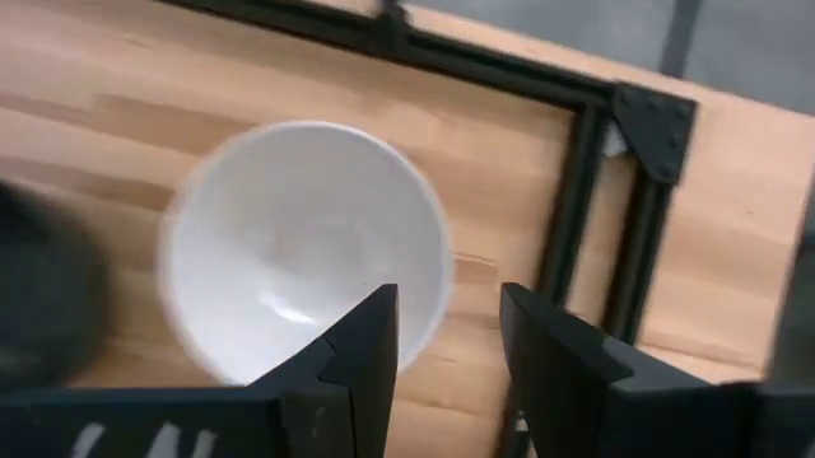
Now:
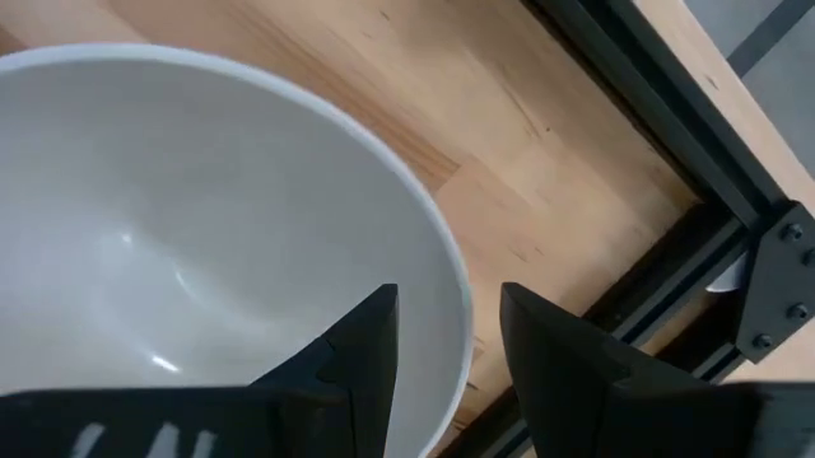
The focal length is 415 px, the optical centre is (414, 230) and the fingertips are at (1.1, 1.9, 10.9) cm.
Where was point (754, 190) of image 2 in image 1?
[592, 88]
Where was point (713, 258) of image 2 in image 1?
[596, 135]
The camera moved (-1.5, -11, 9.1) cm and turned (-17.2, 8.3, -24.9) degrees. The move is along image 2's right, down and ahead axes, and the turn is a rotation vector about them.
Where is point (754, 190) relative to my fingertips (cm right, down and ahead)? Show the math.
In image 1: (592, 88)
Lens distortion: small
With the camera's turn undone = (592, 88) rotated by (17.2, -8.3, 24.9) degrees = (616, 35)
Disparity in y = 35 - 190 = -155 px
Pixels from centre = 35 - 230 = -195 px
Depth = (focal length × move down - pixels from centre × move ahead) / disparity = (415 × (-11) - (-195) × 9.1) / (-155) = (-4565 - (-1774.5)) / (-155) = -2790.5 / (-155) = 18.0 cm
Right of the camera ≈ 15.0 cm
Down from the camera ≈ -1.8 cm
From the fingertips = (right, down, depth) - fingertips = (15.0, -1.8, 18.0) - (1.1, 1.9, 10.9) = (13.9, -3.7, 7.1) cm
Between the fingers? no
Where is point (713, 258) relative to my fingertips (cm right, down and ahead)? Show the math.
In image 1: (596, 135)
Lens distortion: small
With the camera's turn undone = (596, 135) rotated by (17.2, -8.3, 24.9) degrees = (592, 85)
Disparity in y = 85 - 258 = -173 px
Pixels from centre = 85 - 230 = -145 px
Depth = (focal length × move down - pixels from centre × move ahead) / disparity = (415 × (-11) - (-145) × 9.1) / (-173) = (-4565 - (-1319.5)) / (-173) = -3245.5 / (-173) = 18.8 cm
Right of the camera ≈ 13.8 cm
Down from the camera ≈ 1.3 cm
From the fingertips = (right, down, depth) - fingertips = (13.8, 1.3, 18.8) - (1.1, 1.9, 10.9) = (12.7, -0.6, 7.9) cm
Between the fingers? no
